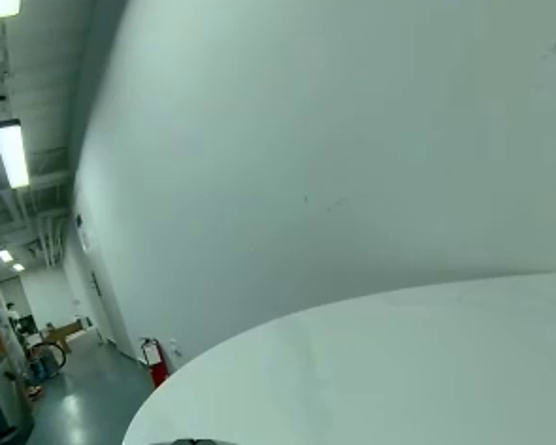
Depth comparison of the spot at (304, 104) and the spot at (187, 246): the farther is the spot at (187, 246).
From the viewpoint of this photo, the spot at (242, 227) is 90 cm away.
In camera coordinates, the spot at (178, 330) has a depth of 143 cm.
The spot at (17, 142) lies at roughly 167 cm from the camera.
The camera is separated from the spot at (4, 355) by 137 cm.
